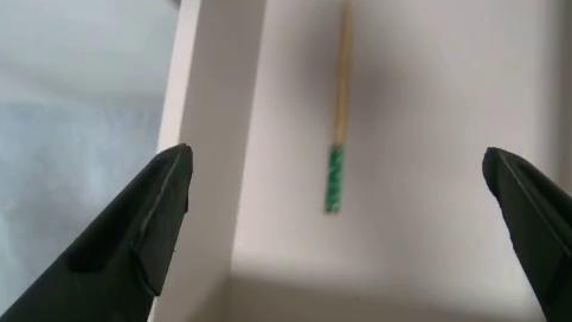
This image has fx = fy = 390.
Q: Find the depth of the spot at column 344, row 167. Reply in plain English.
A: Somewhere near 0.412 m.
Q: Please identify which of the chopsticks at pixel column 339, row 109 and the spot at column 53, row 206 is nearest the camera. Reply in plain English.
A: Should be the chopsticks at pixel column 339, row 109.
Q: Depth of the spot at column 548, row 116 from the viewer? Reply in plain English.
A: 0.358 m.
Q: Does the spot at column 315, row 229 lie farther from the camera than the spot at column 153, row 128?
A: no
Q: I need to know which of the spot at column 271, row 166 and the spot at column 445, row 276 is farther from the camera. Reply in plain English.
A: My answer is the spot at column 271, row 166.
